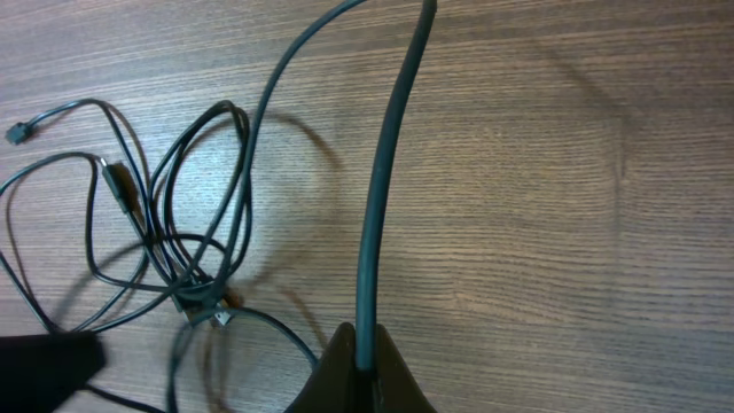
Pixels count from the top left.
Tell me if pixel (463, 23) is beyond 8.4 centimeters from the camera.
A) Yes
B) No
A

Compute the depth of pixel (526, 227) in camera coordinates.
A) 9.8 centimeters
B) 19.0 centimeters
B

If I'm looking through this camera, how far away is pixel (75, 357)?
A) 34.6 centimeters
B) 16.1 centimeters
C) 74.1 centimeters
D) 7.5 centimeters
B

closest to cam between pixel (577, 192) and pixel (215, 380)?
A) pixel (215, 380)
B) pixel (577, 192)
B

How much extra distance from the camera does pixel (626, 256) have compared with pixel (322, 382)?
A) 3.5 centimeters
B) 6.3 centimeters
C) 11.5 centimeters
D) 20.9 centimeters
C

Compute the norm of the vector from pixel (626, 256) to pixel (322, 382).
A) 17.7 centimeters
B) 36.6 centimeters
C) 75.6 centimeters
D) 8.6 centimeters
A

